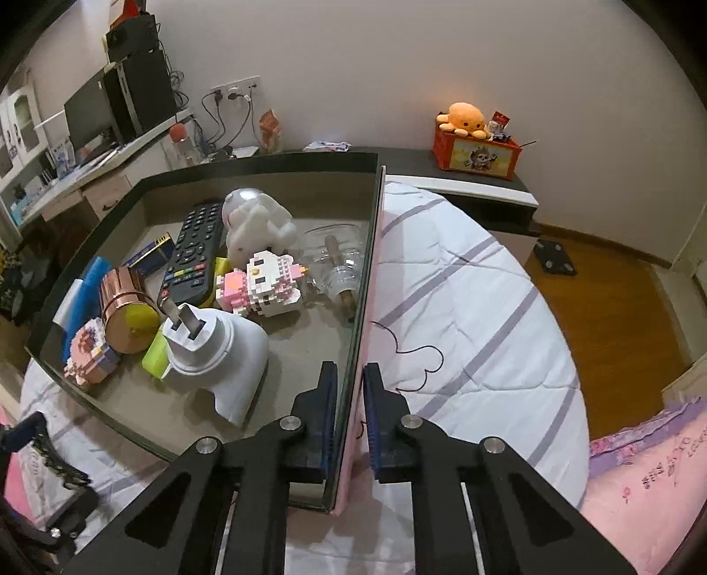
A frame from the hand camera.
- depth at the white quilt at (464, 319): 165 millimetres
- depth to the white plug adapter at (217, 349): 109 millimetres
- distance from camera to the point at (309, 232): 219 millimetres
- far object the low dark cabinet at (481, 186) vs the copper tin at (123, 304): the low dark cabinet
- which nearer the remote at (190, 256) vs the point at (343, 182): the remote at (190, 256)
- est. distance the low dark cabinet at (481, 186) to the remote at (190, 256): 979 millimetres
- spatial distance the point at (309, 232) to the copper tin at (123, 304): 154 millimetres
